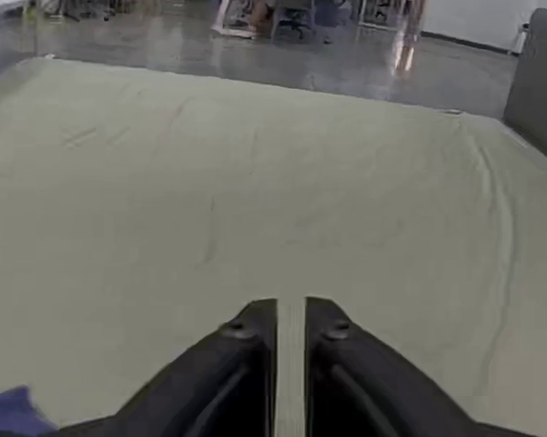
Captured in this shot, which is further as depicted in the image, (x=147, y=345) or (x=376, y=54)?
(x=376, y=54)

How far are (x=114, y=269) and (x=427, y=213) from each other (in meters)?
0.640

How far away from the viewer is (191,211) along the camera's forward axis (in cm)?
75.4

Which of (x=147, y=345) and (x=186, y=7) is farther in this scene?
(x=186, y=7)

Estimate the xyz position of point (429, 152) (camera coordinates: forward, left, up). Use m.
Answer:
(1.125, -0.462, 0.183)

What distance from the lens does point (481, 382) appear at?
511mm

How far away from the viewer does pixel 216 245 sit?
692 mm

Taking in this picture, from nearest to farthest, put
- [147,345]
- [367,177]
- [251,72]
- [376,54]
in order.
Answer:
[147,345] < [367,177] < [251,72] < [376,54]

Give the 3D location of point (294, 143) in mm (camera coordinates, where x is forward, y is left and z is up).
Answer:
(1048, -54, 196)

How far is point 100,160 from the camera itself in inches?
32.85

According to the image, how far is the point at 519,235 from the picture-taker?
2.666 feet

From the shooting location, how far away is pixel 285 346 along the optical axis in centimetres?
54.6

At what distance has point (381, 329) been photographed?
58.6 cm

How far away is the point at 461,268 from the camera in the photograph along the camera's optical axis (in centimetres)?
71.5

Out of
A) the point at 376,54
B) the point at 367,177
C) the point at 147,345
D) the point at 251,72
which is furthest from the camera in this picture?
the point at 376,54

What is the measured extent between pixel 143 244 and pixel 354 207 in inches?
16.96

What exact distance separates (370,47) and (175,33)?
2657mm

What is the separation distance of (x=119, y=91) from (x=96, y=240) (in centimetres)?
70.7

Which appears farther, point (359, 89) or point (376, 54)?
point (376, 54)

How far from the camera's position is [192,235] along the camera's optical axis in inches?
27.46

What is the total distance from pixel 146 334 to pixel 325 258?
32.8 cm

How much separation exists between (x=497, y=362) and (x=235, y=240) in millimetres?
474

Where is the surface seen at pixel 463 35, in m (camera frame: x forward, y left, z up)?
(6.723, -3.764, 3.455)
